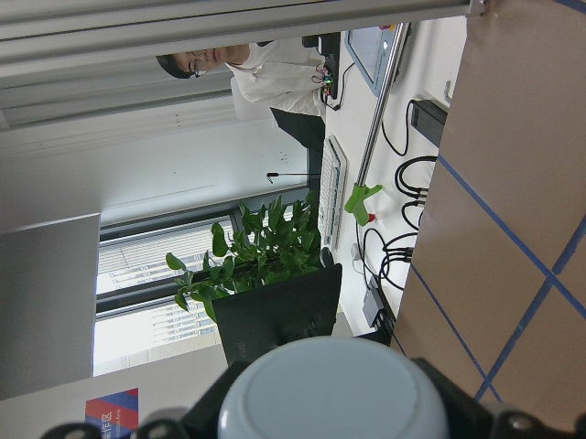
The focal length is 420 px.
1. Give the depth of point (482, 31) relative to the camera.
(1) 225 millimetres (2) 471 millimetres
2
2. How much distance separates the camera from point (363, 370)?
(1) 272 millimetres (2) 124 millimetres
2
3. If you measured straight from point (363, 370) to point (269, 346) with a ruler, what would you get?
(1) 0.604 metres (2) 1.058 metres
2
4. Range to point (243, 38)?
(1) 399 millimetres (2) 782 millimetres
1
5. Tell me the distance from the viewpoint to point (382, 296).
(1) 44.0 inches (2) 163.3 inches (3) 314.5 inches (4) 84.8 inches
1
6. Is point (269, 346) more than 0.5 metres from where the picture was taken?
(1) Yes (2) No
1
